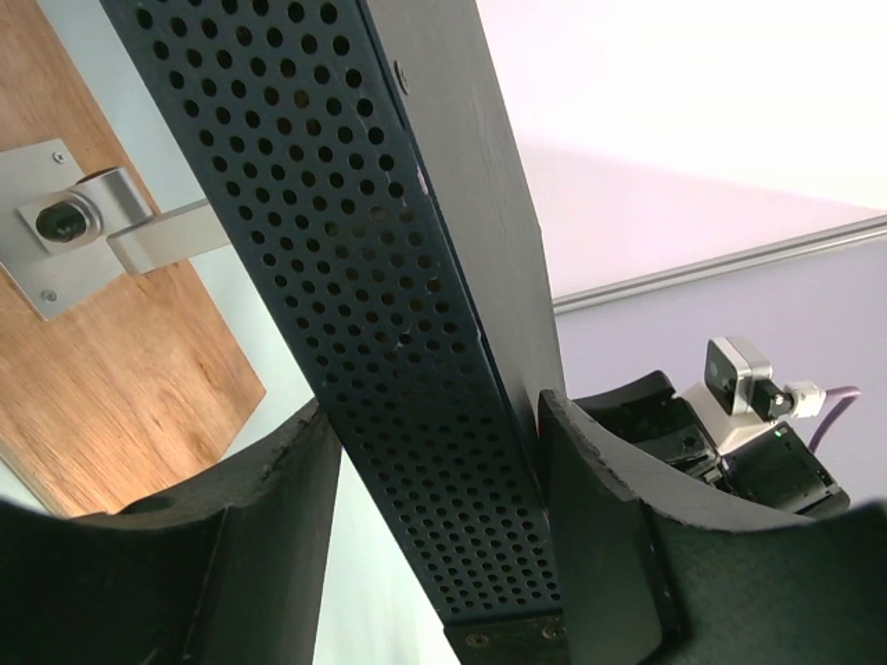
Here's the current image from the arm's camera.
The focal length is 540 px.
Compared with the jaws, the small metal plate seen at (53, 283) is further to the left in the image.
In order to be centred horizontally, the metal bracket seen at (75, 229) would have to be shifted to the right.
